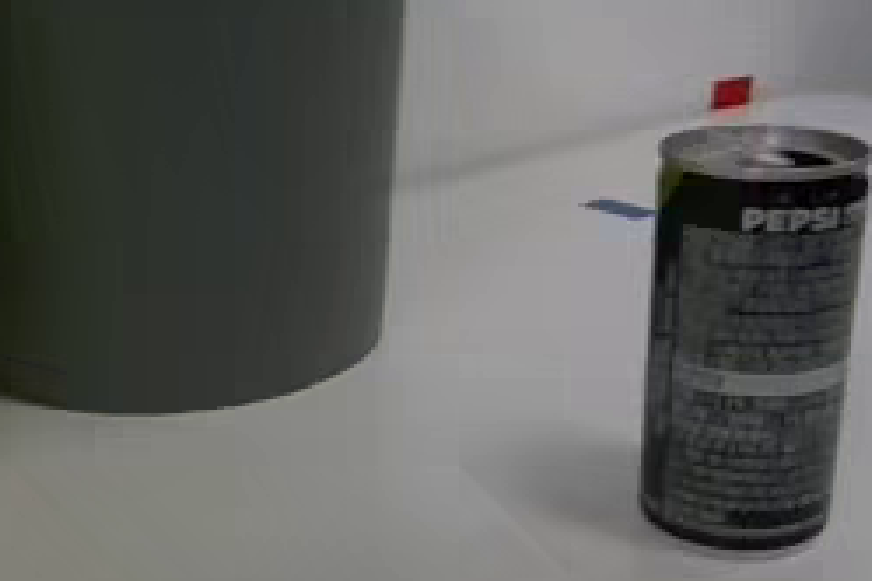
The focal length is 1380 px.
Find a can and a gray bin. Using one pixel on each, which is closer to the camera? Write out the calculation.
Can: at (754, 337), depth: about 33.6 cm
Gray bin: at (141, 12), depth: about 39.7 cm
Compare the depths: 33.6 < 39.7
Answer: can
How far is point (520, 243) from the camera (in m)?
0.631
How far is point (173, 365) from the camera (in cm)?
45.4
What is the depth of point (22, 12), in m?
0.398
